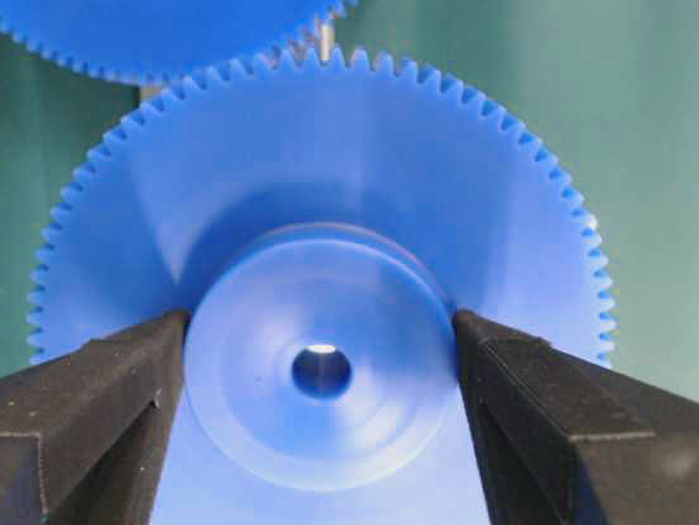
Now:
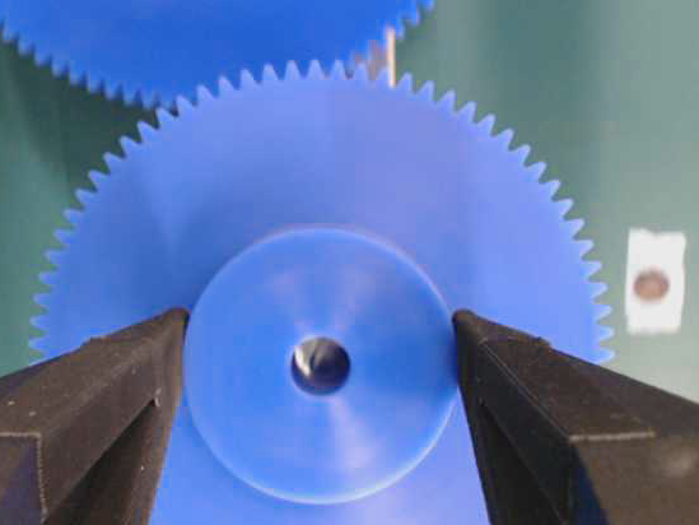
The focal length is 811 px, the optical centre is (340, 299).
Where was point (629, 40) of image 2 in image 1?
[537, 73]
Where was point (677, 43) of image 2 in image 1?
[578, 77]
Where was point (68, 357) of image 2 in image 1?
on the gripper
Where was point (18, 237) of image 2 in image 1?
[11, 239]
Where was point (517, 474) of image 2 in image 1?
on the gripper
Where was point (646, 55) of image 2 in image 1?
[551, 86]
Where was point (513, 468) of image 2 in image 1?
on the gripper
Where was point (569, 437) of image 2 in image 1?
on the gripper
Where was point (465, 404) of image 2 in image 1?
moved
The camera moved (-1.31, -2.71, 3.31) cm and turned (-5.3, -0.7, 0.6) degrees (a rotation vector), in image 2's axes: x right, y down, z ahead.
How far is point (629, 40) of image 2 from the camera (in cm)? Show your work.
Same point in image 1: (537, 73)
Lens distortion: small
Corrected for the turn = (537, 73) rotated by (5.3, 0.7, -0.6) degrees = (551, -13)
Parallax in x = 551 − 629 = -78 px
Pixels from centre = 551 − 340 = 211 px
Depth = (focal length × move right − pixels from centre × move ahead) ÷ parallax = (811 × (-1.31) − 211 × 3.31) ÷ (-78) = (-1062.41 − 698.41) ÷ (-78) = -1760.82 ÷ (-78) = 22.6 cm
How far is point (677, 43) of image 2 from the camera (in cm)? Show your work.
Same point in image 1: (578, 77)
Lens distortion: small
Corrected for the turn = (578, 77) rotated by (5.3, 0.7, -0.6) degrees = (593, -10)
Parallax in x = 593 − 677 = -84 px
Pixels from centre = 593 − 340 = 253 px
Depth = (focal length × move right − pixels from centre × move ahead) ÷ parallax = (811 × (-1.31) − 253 × 3.31) ÷ (-84) = (-1062.41 − 837.43) ÷ (-84) = -1899.84 ÷ (-84) = 22.6 cm
